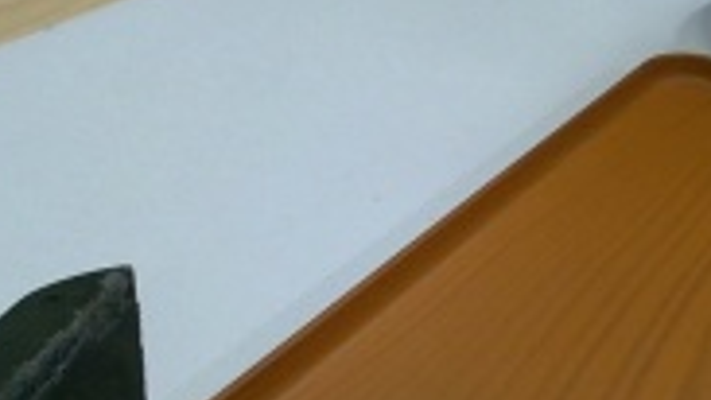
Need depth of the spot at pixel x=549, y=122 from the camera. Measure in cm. 37.8 centimeters
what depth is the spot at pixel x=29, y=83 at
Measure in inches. 15.2 inches
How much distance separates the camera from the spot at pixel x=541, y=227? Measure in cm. 31.7 centimeters
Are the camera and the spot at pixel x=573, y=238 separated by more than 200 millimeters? Yes
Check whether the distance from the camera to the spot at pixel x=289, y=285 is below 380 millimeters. Yes
